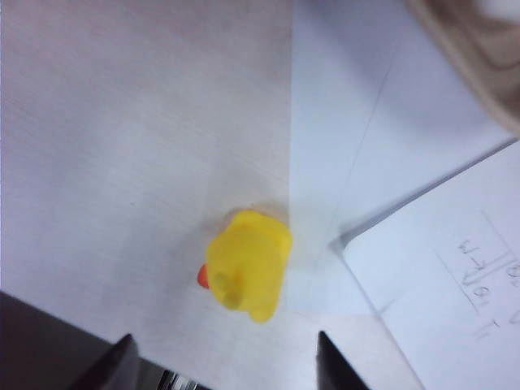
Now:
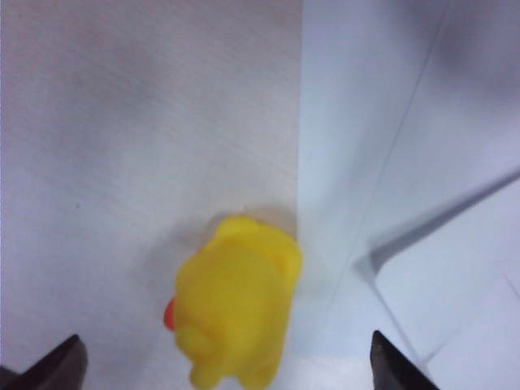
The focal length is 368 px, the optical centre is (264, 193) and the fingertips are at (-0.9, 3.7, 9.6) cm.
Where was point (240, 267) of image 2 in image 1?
[251, 241]
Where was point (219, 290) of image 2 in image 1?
[237, 255]
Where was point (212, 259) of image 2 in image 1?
[231, 237]
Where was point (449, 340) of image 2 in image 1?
[397, 296]
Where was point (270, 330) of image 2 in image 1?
[271, 281]
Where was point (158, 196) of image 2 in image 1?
[191, 196]
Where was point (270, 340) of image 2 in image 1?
[271, 287]
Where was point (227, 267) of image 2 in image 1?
[242, 241]
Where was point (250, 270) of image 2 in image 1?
[257, 243]
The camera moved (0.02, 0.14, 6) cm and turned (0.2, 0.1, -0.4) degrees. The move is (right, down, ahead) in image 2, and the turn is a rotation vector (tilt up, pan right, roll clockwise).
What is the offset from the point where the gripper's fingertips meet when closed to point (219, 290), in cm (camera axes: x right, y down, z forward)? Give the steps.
Same point in image 1: (237, 255)
Lens distortion: small
Without the rotation = (237, 255) rotated by (-0.2, -0.1, 0.4) degrees = (236, 256)
Parallax in y = 256 - 290 = -34 px
Pixels from centre = 256 - 193 = 63 px
Depth = (focal length · move down - pixels from centre · move ahead) / parallax = (368 · 0.14 - 63 · 6) / (-34) = (51.52 - 378) / (-34) = -326.48 / (-34) = 9.6 cm
Right of the camera = (x - centre x) · depth / focal length = (219 - 264) · 9.6 / 368 = -1.2 cm
Down from the camera = (y - centre y) · depth / focal length = (290 - 193) · 9.6 / 368 = 2.5 cm
Offset = (right, down, depth) - fingertips = (-1.2, 2.5, 9.6) - (-0.9, 3.7, 9.6) = (-0.3, -1.2, 0.0) cm
Would closing now pinch that exact spot? maybe
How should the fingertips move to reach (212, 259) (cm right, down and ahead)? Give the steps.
Same point in image 1: (231, 237)
Lens distortion: small
Without the rotation = (231, 237) rotated by (-0.2, -0.1, 0.4) degrees = (230, 238)
Parallax in y = 238 - 259 = -21 px
Pixels from centre = 238 - 193 = 45 px
Depth = (focal length · move down - pixels from centre · move ahead) / parallax = (368 · 0.14 - 45 · 6) / (-21) = (51.52 - 270) / (-21) = -218.48 / (-21) = 10.4 cm
Right of the camera = (x - centre x) · depth / focal length = (212 - 264) · 10.4 / 368 = -1.5 cm
Down from the camera = (y - centre y) · depth / focal length = (259 - 193) · 10.4 / 368 = 1.9 cm
Offset = (right, down, depth) - fingertips = (-1.5, 1.9, 10.4) - (-0.9, 3.7, 9.6) = (-0.6, -1.8, 0.8) cm
Would closing now pinch that exact spot? no
